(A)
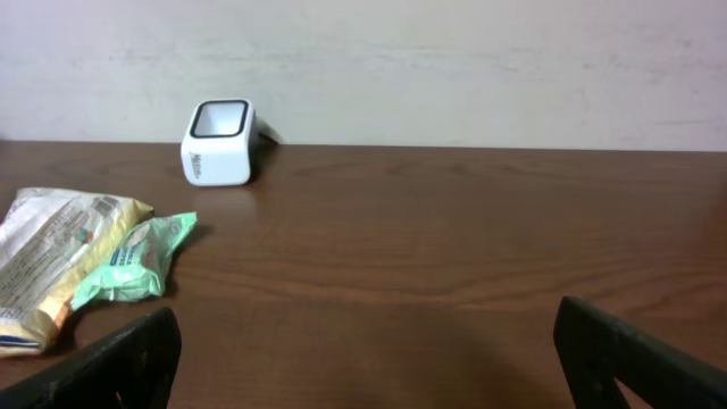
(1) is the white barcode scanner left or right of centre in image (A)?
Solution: Left
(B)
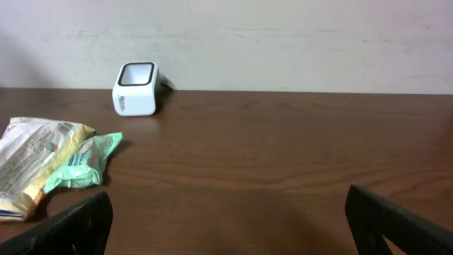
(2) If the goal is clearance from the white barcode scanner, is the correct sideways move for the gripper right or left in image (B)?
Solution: Right
